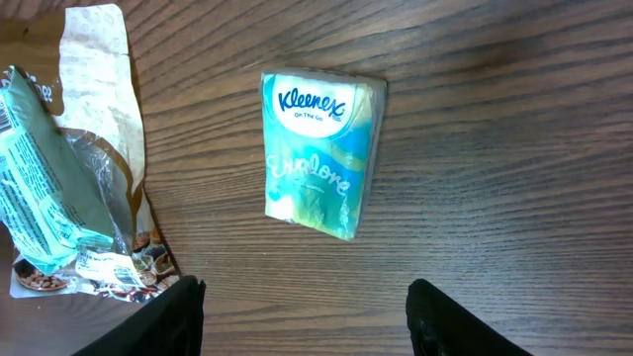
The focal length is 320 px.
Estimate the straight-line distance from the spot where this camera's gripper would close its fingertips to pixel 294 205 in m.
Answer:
0.068

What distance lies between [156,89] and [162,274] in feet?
0.484

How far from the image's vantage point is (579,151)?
12.8 cm

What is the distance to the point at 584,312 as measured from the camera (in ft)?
0.507

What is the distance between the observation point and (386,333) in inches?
8.26

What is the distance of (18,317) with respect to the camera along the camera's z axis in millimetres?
479

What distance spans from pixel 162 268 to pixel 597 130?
28.2cm

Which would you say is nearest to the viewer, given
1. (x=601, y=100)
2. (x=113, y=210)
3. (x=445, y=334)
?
(x=445, y=334)

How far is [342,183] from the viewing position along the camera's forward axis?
141mm

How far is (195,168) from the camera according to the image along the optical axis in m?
0.213

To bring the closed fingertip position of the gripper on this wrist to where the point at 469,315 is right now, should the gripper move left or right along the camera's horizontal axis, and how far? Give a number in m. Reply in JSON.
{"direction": "right", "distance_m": 0.034}

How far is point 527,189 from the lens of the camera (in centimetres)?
14.1

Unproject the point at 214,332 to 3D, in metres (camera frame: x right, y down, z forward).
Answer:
(-0.090, 0.142, 0.289)

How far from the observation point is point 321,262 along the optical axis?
0.672 ft

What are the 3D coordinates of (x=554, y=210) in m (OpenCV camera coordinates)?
(0.107, 0.015, 0.141)

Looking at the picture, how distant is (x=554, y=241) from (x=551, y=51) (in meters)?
0.084

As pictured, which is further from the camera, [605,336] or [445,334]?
[605,336]

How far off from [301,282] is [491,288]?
115 millimetres

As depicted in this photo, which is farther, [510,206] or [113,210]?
[113,210]

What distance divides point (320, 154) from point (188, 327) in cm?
8.3

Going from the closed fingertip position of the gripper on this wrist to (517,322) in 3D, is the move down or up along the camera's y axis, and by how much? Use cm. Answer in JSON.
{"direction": "down", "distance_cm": 4.4}

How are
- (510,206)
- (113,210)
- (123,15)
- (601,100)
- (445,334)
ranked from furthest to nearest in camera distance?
1. (113,210)
2. (123,15)
3. (510,206)
4. (601,100)
5. (445,334)

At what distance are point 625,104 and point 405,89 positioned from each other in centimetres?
7.9

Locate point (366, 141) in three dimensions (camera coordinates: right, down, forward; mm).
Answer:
(22, -14, 133)

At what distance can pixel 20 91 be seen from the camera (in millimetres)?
197

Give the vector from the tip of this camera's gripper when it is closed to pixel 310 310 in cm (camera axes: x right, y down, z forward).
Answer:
(-0.2, 6.0, 13.3)
